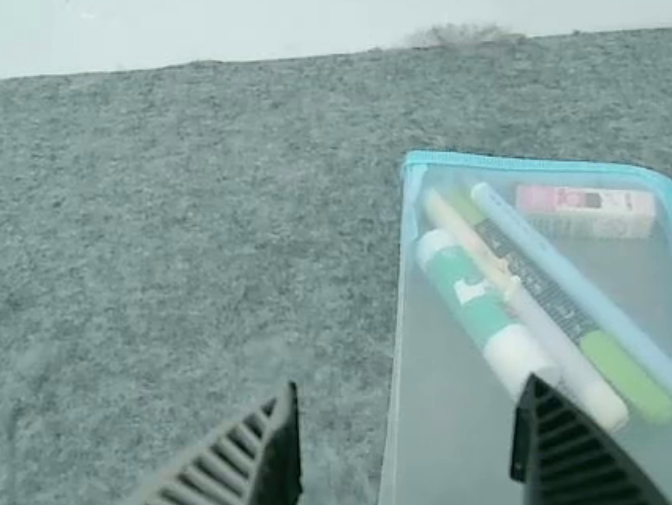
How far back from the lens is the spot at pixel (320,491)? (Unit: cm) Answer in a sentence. Measured from the camera, the spot at pixel (320,491) is 22.1 cm away.
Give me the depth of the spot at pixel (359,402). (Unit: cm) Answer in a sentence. The distance from the camera to the spot at pixel (359,402) is 24.1 cm.
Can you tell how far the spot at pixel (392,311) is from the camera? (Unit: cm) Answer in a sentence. Seen from the camera, the spot at pixel (392,311) lies at a depth of 26.7 cm.
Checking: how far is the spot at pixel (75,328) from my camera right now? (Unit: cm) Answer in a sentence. Relative to the camera, the spot at pixel (75,328) sits at a depth of 27.9 cm.
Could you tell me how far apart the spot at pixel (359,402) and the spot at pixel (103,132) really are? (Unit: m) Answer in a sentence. The estimated distance from the spot at pixel (103,132) to the spot at pixel (359,402) is 0.207 m.
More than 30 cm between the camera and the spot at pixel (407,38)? yep
